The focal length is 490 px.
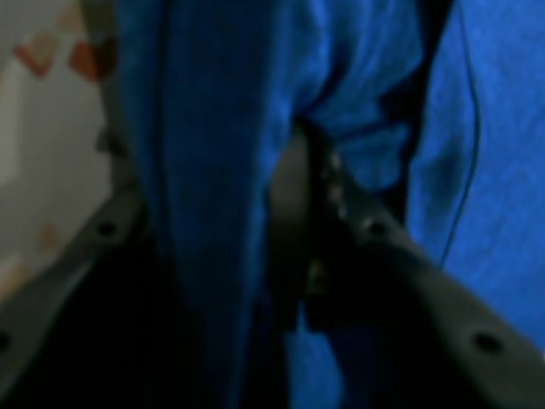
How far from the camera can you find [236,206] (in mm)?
82

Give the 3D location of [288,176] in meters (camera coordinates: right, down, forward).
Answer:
(0.003, -0.006, 0.097)

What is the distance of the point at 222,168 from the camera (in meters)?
0.081

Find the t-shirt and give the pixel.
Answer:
[248,30]

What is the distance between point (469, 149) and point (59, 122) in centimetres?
15.1

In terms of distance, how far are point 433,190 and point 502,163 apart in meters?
0.063

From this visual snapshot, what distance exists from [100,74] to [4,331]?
6.5 centimetres

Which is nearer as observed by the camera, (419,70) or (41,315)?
(41,315)

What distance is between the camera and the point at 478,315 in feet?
0.233

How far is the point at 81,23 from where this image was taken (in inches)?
4.16

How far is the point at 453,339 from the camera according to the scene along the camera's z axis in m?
0.066

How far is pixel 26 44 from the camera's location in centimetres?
9.8

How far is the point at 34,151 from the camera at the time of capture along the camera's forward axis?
9.9 centimetres

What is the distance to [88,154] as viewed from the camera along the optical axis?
10.7 cm

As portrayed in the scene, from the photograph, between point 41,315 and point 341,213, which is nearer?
point 41,315

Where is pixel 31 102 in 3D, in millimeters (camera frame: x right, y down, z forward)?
(-50, -21, 99)

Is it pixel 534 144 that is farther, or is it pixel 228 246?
pixel 534 144
